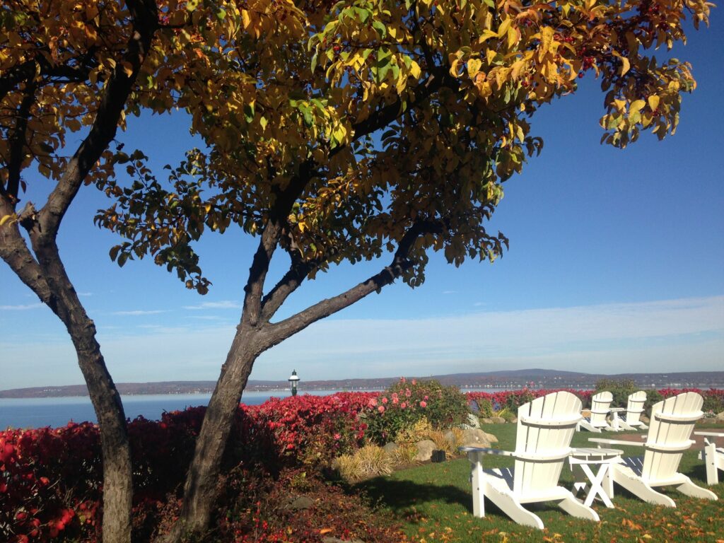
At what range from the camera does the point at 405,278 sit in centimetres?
621

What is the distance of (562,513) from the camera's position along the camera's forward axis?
613 cm

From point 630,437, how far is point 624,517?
27.4 feet

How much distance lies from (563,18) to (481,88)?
1.06 meters

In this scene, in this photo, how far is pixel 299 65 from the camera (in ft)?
18.2

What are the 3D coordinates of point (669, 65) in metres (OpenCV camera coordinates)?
(2.40, -1.61, 4.14)

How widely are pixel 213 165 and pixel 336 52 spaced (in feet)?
9.52

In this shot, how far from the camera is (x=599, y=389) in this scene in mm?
20938

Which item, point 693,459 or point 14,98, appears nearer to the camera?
point 14,98

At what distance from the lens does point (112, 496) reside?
4.12m

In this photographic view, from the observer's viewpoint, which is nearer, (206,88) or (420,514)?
(206,88)

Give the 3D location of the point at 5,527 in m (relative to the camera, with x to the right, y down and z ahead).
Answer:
(-2.74, 1.97, 4.08)

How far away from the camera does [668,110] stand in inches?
150

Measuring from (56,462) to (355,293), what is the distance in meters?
3.09

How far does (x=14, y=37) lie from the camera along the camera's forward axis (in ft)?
12.3

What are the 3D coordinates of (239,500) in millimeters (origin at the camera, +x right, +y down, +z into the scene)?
(-1228, 2290, 5312)

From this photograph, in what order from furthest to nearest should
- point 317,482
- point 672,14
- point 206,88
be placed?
1. point 317,482
2. point 206,88
3. point 672,14

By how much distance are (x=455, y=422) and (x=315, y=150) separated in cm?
1063

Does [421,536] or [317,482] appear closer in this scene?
[421,536]

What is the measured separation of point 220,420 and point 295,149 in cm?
244

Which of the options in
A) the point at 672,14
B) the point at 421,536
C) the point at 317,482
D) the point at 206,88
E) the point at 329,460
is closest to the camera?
the point at 672,14

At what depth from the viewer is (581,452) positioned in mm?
6699

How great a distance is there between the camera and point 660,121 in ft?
12.6
